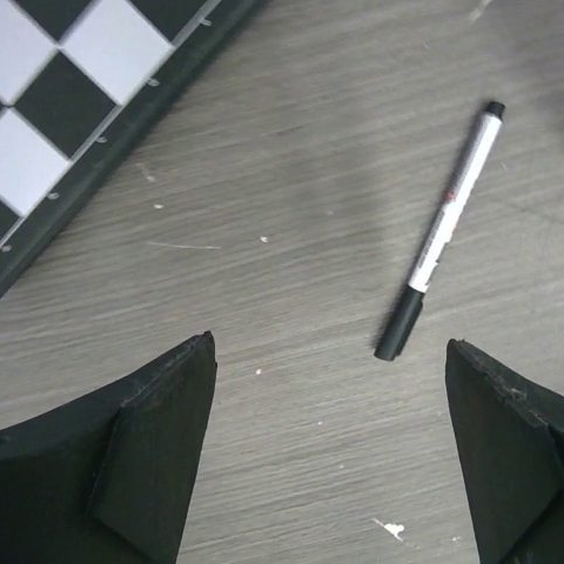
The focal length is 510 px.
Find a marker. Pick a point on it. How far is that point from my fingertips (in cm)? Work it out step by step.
Where the fingertips would meet: pixel (328, 346), depth ≈ 14.9 cm
Marker: pixel (491, 120), depth ≈ 24.5 cm
Forward = object depth − fingertip depth = 24.5 − 14.9 = 9.6 cm
Right of the fingertips ≈ 7.7 cm
Down from the fingertips ≈ -9.8 cm
Total distance = √(forward² + right² + down²) = √(9.6² + 7.7² + (-9.8)²) = 15.7 cm
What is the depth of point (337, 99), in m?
0.249
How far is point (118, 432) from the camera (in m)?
0.082
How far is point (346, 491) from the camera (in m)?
0.297
